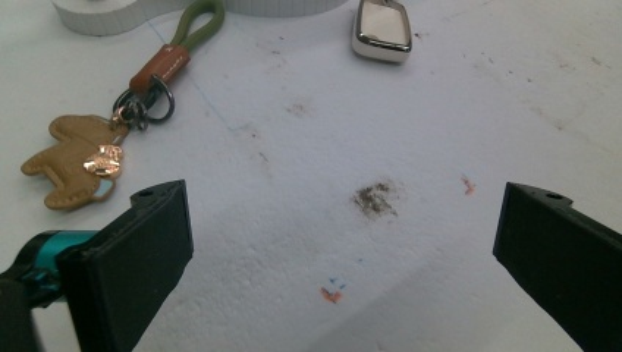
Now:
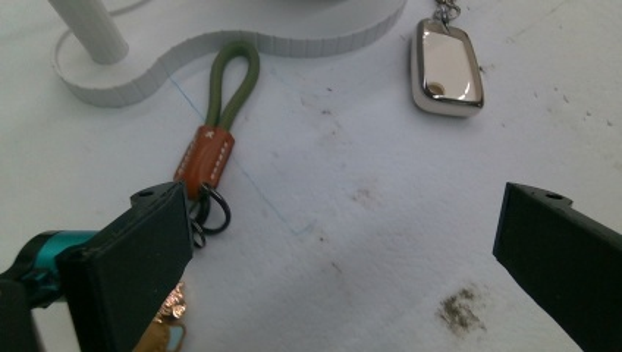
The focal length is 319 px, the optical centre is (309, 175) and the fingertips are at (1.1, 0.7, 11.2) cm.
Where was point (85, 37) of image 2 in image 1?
out of view
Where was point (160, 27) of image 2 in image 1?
out of view
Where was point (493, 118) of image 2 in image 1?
[423, 67]
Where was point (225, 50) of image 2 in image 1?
[196, 2]
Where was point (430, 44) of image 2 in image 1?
[370, 9]
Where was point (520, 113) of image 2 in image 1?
[448, 66]
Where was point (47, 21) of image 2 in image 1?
out of view
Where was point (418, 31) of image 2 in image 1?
[362, 1]
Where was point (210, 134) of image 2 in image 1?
[170, 49]
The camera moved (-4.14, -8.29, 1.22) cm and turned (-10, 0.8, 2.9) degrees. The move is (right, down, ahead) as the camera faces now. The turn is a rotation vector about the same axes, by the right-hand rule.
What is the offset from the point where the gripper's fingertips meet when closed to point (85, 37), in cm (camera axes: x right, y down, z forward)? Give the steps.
Same point in image 1: out of view, so can't triangulate
Depth ≈ 16.0 cm
Right of the camera ≈ -11.4 cm
Down from the camera ≈ -7.0 cm
From the fingertips = (right, down, depth) - fingertips = (-11.4, -7.0, 16.0) - (1.1, 0.7, 11.2) = (-12.5, -7.7, 4.8) cm
If I closed now, would that point be between the fingertips? no
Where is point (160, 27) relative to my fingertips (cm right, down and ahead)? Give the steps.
Same point in image 1: out of view, so can't triangulate
Depth ≈ 18.8 cm
Right of the camera = (x - centre x) * depth / focal length = (160 - 309) * 18.8 / 319 = -8.8 cm
Down from the camera = (y - centre y) * depth / focal length = (27 - 175) * 18.8 / 319 = -8.7 cm
From the fingertips = (right, down, depth) - fingertips = (-8.8, -8.7, 18.8) - (1.1, 0.7, 11.2) = (-9.9, -9.4, 7.6) cm
If I closed now, would that point be between the fingertips? no
